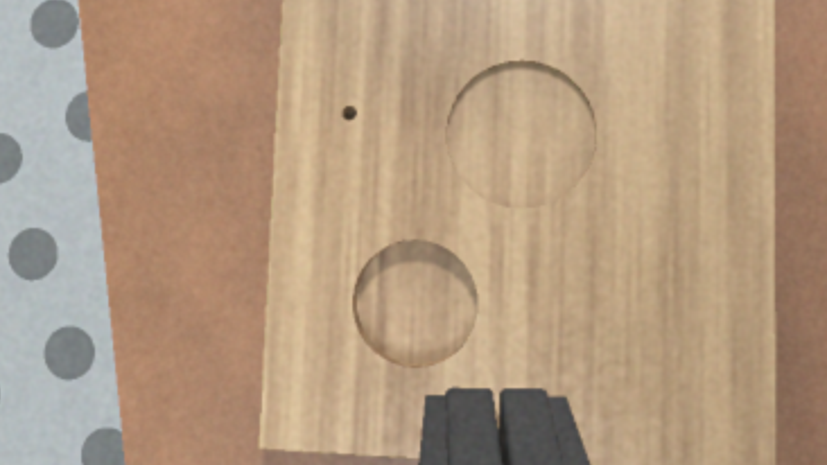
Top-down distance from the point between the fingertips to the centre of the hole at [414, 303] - 30 mm
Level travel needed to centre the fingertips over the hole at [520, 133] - 66 mm
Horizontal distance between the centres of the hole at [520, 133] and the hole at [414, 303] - 64 mm
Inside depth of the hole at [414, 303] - 8 mm
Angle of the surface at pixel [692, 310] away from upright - 90°
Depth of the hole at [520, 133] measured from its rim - 3 mm
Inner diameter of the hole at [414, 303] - 41 mm
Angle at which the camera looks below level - 84°
